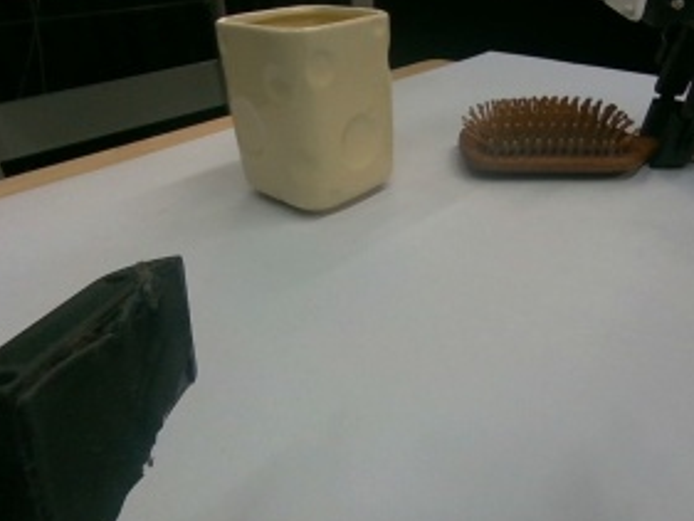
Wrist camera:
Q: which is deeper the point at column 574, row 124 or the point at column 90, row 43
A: The more distant is the point at column 90, row 43.
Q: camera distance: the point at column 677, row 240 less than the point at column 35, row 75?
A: Yes.
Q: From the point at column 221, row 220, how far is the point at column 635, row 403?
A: Roughly 10.0 inches.
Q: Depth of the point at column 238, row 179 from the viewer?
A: Roughly 15.8 inches from the viewpoint.
